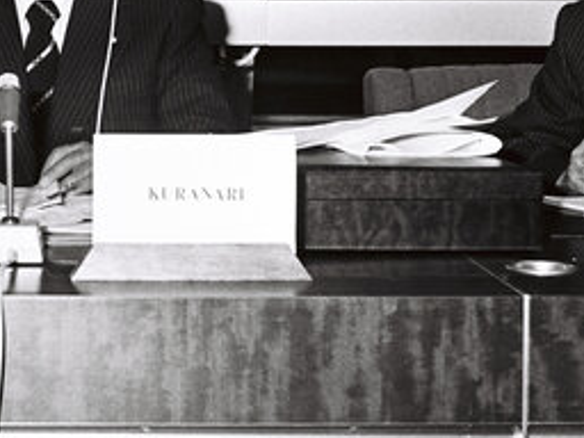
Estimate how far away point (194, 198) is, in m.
1.978
